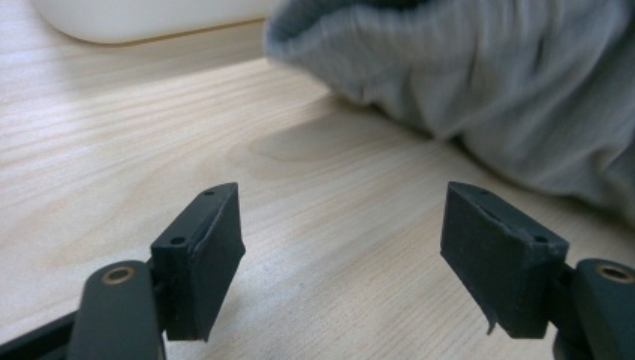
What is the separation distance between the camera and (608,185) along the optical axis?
0.532 ft

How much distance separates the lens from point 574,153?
153mm

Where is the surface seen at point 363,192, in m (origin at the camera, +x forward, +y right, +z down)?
(0.158, 0.022, 0.006)

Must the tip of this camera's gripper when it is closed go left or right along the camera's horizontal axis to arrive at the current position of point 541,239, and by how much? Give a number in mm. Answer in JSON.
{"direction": "right", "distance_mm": 37}

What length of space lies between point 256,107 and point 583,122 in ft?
0.517

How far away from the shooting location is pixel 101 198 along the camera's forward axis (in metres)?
0.130

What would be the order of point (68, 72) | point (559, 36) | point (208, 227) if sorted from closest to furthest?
1. point (208, 227)
2. point (559, 36)
3. point (68, 72)

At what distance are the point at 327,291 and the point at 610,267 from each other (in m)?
0.088

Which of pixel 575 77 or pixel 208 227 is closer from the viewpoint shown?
pixel 208 227

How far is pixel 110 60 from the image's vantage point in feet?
0.579

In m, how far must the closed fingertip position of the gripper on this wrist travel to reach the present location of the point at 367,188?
0.050

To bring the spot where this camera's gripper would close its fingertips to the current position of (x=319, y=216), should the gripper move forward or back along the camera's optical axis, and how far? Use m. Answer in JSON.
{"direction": "forward", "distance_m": 0.032}

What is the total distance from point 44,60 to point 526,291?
0.227 meters

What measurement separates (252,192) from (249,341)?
61 mm

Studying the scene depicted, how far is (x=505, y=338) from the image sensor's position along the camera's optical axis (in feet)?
0.421

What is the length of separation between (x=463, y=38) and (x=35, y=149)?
0.184 metres

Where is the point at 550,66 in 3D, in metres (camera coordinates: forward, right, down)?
(0.135, 0.097, -0.047)

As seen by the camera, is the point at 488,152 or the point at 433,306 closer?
the point at 433,306

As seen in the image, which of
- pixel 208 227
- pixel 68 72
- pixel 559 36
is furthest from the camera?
pixel 68 72

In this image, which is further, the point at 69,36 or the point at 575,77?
the point at 69,36

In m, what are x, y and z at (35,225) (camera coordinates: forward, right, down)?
(0.119, -0.104, 0.017)

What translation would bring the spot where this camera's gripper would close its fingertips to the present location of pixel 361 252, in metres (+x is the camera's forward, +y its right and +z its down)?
(0.026, 0.009, 0.023)

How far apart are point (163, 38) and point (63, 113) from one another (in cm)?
7.6

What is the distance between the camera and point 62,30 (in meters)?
0.173

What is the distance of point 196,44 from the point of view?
0.199m

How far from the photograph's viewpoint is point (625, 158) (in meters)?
0.151

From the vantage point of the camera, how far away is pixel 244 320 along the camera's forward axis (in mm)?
115
